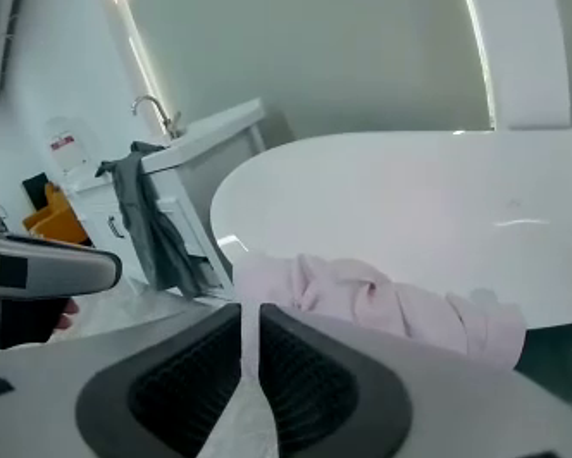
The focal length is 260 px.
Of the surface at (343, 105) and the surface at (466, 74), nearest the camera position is the surface at (466, 74).
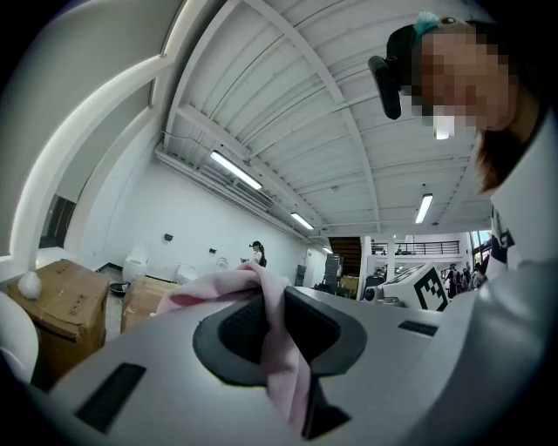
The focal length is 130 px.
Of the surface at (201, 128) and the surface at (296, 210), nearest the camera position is the surface at (201, 128).
